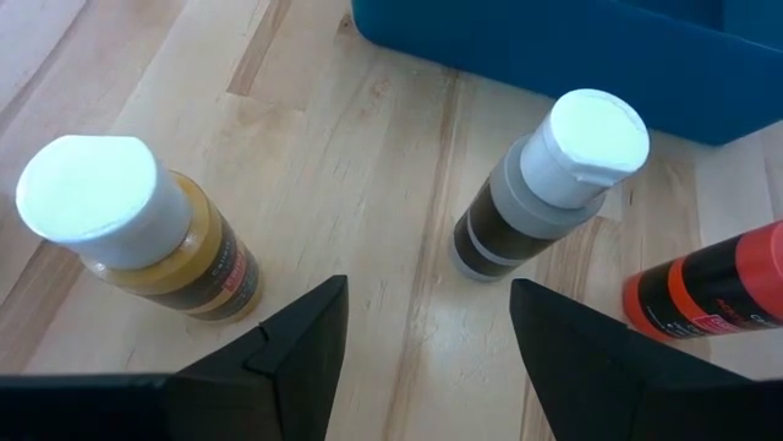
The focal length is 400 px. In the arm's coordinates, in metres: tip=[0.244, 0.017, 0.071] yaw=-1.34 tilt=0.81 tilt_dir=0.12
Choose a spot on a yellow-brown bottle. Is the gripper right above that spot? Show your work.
Yellow-brown bottle: at (135, 227)
Going straight down, the gripper lands at: (400, 340)
Error right in the picture ≈ -0.068 m
Error up in the picture ≈ 0.006 m
Picture right, in the arm's axes = (cos(yaw), sin(yaw)) = (cos(-1.34), sin(-1.34)) = (0.229, -0.973)
Picture up, in the arm's axes = (-sin(yaw), cos(yaw)) = (0.973, 0.229)
Move = error right × picture right + error up × picture up = -0.068 × (0.229, -0.973) + 0.006 × (0.973, 0.229) = (-0.010, 0.068) m
Target = tip + move = (0.244, 0.017) + (-0.010, 0.068) = (0.234, 0.085) m
Distance to move = √((-0.010)² + 0.068²) = 0.069 m
Lined up (within 0.02 m)? 0.069 ≥ 0.02, so no
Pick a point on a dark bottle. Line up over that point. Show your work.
Dark bottle: at (545, 184)
Going straight down, the gripper lands at: (400, 340)
Error right in the picture ≈ 0.030 m
Error up in the picture ≈ 0.027 m
Picture right, in the arm's axes = (cos(yaw), sin(yaw)) = (cos(-1.34), sin(-1.34)) = (0.229, -0.973)
Picture up, in the arm's axes = (-sin(yaw), cos(yaw)) = (0.973, 0.229)
Move = error right × picture right + error up × picture up = 0.030 × (0.229, -0.973) + 0.027 × (0.973, 0.229) = (0.033, -0.023) m
Target = tip + move = (0.244, 0.017) + (0.033, -0.023) = (0.277, -0.006) m
Distance to move = √(0.033² + (-0.023)²) = 0.040 m
Lined up to begin with (within 0.02 m)? 0.040 ≥ 0.02, so no
